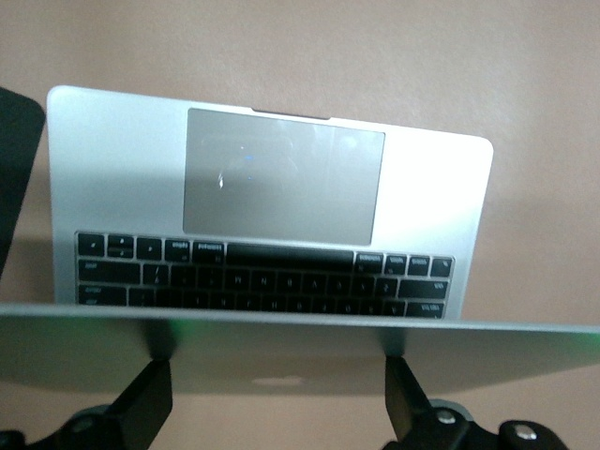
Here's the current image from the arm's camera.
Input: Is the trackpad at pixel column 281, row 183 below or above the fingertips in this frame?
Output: above
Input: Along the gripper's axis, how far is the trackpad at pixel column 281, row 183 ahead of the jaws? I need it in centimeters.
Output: about 9.8 centimeters
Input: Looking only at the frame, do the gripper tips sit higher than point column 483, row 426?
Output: yes
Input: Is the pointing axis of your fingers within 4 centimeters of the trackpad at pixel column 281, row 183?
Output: no
